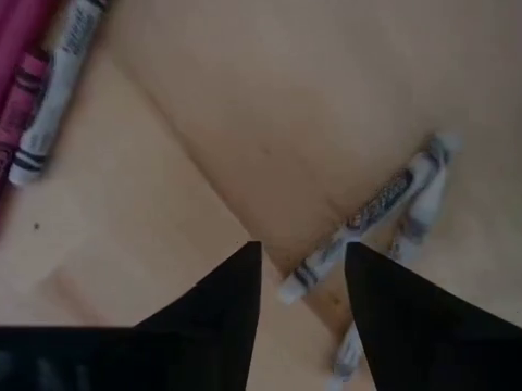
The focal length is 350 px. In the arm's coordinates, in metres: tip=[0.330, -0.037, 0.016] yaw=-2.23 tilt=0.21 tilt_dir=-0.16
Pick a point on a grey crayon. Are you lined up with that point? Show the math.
Grey crayon: pixel (373, 222)
Going straight down, the gripper lands at: (308, 241)
Gap right in the picture ≈ 0.022 m
Gap up in the picture ≈ 0.009 m
Picture right, in the arm's axes = (cos(yaw), sin(yaw)) = (cos(-2.23), sin(-2.23)) = (-0.612, -0.790)
Picture up, in the arm's axes = (-sin(yaw), cos(yaw)) = (0.790, -0.612)
Move = gap right × picture right + gap up × picture up = 0.022 × (-0.612, -0.790) + 0.009 × (0.790, -0.612) = (-0.006, -0.023) m
Target = tip + move = (0.330, -0.037) + (-0.006, -0.023) = (0.324, -0.060) m
Length of the move = √((-0.006)² + (-0.023)²) = 0.024 m
Lined up (within 0.02 m)? 0.024 ≥ 0.02, so no
